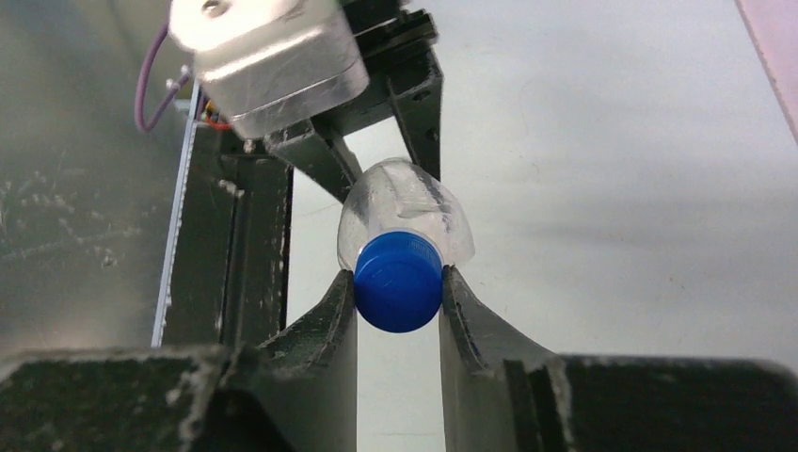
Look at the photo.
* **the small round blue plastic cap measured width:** 3 centimeters.
